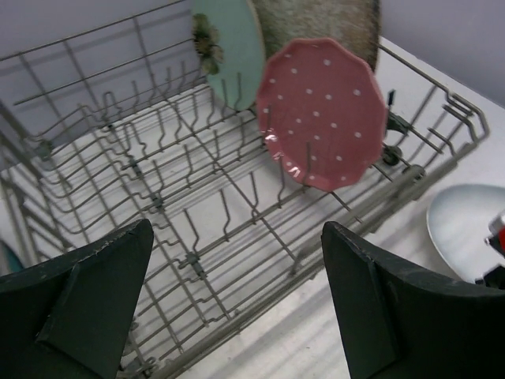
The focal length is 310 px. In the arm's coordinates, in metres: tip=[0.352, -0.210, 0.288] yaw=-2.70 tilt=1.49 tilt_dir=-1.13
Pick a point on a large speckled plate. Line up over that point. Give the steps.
Large speckled plate: at (351, 21)
Going straight down, the gripper lands at: (242, 336)
Offset right in the picture: about 0.124 m
Offset up in the picture: about 0.288 m
Picture right, in the arm's axes = (cos(yaw), sin(yaw)) = (cos(-2.70), sin(-2.70)) = (-0.904, -0.427)
Picture up, in the arm's axes = (-sin(yaw), cos(yaw)) = (0.427, -0.904)
Move = offset right * picture right + offset up * picture up = 0.124 * (-0.904, -0.427) + 0.288 * (0.427, -0.904) = (0.011, -0.313) m
Target = tip + move = (0.352, -0.210) + (0.011, -0.313) = (0.363, -0.523) m
Distance to move = sqrt(0.011^2 + (-0.313)^2) = 0.313 m
Lined up before moving (within 0.02 m)? 0.313 >= 0.02, so no
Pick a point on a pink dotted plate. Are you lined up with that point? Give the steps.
Pink dotted plate: at (321, 106)
Going straight down, the gripper lands at: (242, 336)
Offset right in the picture: about 0.099 m
Offset up in the picture: about 0.243 m
Picture right, in the arm's axes = (cos(yaw), sin(yaw)) = (cos(-2.70), sin(-2.70)) = (-0.904, -0.427)
Picture up, in the arm's axes = (-sin(yaw), cos(yaw)) = (0.427, -0.904)
Move = offset right * picture right + offset up * picture up = 0.099 * (-0.904, -0.427) + 0.243 * (0.427, -0.904) = (0.014, -0.262) m
Target = tip + move = (0.352, -0.210) + (0.014, -0.262) = (0.366, -0.472) m
Distance to move = sqrt(0.014^2 + (-0.262)^2) = 0.262 m
Lined up (within 0.02 m)? 0.262 >= 0.02, so no
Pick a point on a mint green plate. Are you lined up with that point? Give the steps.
Mint green plate: at (232, 53)
Going straight down, the gripper lands at: (242, 336)
Offset right in the picture: about -0.018 m
Offset up in the picture: about 0.385 m
Picture right, in the arm's axes = (cos(yaw), sin(yaw)) = (cos(-2.70), sin(-2.70)) = (-0.904, -0.427)
Picture up, in the arm's axes = (-sin(yaw), cos(yaw)) = (0.427, -0.904)
Move = offset right * picture right + offset up * picture up = -0.018 * (-0.904, -0.427) + 0.385 * (0.427, -0.904) = (0.181, -0.340) m
Target = tip + move = (0.352, -0.210) + (0.181, -0.340) = (0.533, -0.550) m
Distance to move = sqrt(0.181^2 + (-0.340)^2) = 0.385 m
Lined up (within 0.02 m)? 0.385 >= 0.02, so no
